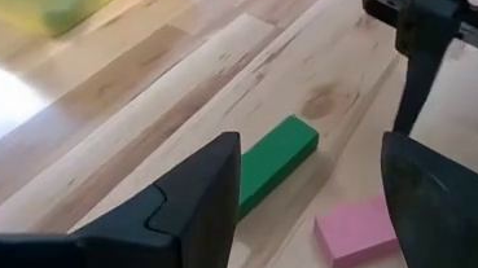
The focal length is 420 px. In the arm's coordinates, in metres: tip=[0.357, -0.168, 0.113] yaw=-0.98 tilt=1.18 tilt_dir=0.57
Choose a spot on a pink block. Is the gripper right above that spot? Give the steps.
Pink block: pixel (354, 231)
Spot straight below the gripper: below the picture
Offset right in the picture: about 0.034 m
Offset up in the picture: about 0.041 m
Picture right, in the arm's axes = (cos(yaw), sin(yaw)) = (cos(-0.98), sin(-0.98)) = (0.557, -0.830)
Picture up, in the arm's axes = (-sin(yaw), cos(yaw)) = (0.830, 0.557)
Move = offset right * picture right + offset up * picture up = 0.034 * (0.557, -0.830) + 0.041 * (0.830, 0.557) = (0.053, -0.005) m
Target = tip + move = (0.357, -0.168) + (0.053, -0.005) = (0.410, -0.173) m
Length of the move = sqrt(0.053^2 + (-0.005)^2) = 0.053 m
Lined up (within 0.02 m)? 0.053 >= 0.02, so no
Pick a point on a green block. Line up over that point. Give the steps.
Green block: pixel (270, 161)
Spot straight below the gripper: below the picture
Offset right in the picture: about -0.011 m
Offset up in the picture: about 0.080 m
Picture right, in the arm's axes = (cos(yaw), sin(yaw)) = (cos(-0.98), sin(-0.98)) = (0.557, -0.830)
Picture up, in the arm's axes = (-sin(yaw), cos(yaw)) = (0.830, 0.557)
Move = offset right * picture right + offset up * picture up = -0.011 * (0.557, -0.830) + 0.080 * (0.830, 0.557) = (0.060, 0.054) m
Target = tip + move = (0.357, -0.168) + (0.060, 0.054) = (0.417, -0.114) m
Length of the move = sqrt(0.060^2 + 0.054^2) = 0.081 m
Lined up to begin with (within 0.02 m)? 0.081 >= 0.02, so no
